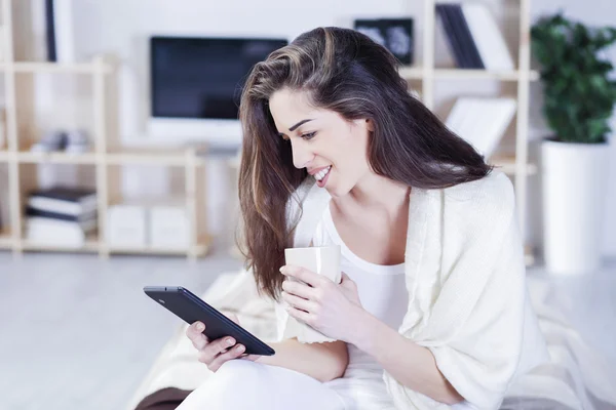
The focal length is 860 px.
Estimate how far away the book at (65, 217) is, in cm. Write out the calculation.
Edge pixels: (26, 212), (97, 216)
Real size ≈ 35.4 cm
Size in pixels = sqrt((97 - 26)^2 + (216 - 212)^2) = 71 px
Depth = focal length * real size / size in pixels = 860 * 35.4 / 71 = 428.8 cm
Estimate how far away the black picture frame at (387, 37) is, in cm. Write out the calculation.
Edge pixels: (353, 27), (413, 27)
Real size ≈ 28.1 cm
Size in pixels = 413 - 353 = 60 px
Depth = focal length * real size / size in pixels = 860 * 28.1 / 60 = 402.8 cm
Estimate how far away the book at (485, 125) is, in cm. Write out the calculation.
Edge pixels: (513, 99), (481, 155)
Real size ≈ 29.6 cm
Size in pixels = sqrt((513 - 481)^2 + (155 - 99)^2) = 64 px
Depth = focal length * real size / size in pixels = 860 * 29.6 / 64 = 397.8 cm
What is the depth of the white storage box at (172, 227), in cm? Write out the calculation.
Edge pixels: (169, 205), (169, 248)
Real size ≈ 20.7 cm
Size in pixels = 248 - 205 = 43 px
Depth = focal length * real size / size in pixels = 860 * 20.7 / 43 = 414.0 cm
